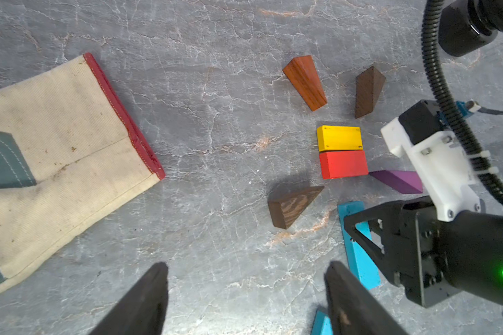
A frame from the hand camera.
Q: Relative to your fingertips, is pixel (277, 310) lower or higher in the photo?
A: lower
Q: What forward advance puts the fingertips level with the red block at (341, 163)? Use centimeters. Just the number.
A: 18.0
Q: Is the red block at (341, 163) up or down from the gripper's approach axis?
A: down
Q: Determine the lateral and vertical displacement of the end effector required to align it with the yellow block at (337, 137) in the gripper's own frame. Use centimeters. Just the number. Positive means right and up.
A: [+11.8, -3.6]
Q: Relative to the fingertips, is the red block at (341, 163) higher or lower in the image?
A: higher
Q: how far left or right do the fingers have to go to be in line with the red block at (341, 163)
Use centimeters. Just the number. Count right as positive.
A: +12.1
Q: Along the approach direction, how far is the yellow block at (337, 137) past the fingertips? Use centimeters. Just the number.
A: 19.9
